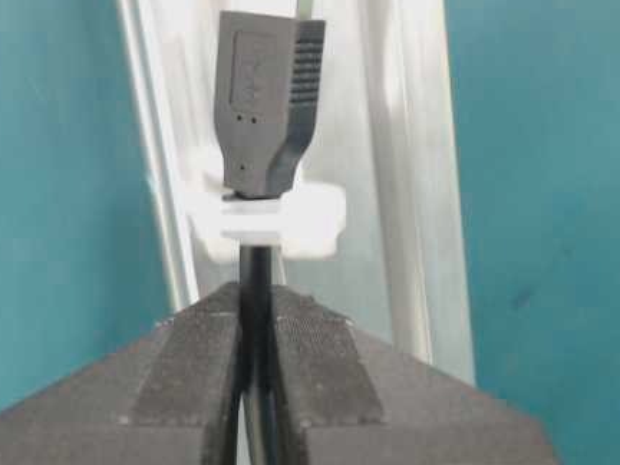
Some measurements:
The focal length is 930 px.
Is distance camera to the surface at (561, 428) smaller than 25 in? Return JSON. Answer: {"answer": true}
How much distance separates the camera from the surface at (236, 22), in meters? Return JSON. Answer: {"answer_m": 0.146}
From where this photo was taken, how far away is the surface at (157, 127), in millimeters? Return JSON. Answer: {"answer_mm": 180}
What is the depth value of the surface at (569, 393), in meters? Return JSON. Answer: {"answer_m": 0.253}
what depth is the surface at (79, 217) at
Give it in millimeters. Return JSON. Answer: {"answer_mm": 199}
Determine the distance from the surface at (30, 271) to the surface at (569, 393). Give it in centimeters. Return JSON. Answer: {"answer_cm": 14.5}
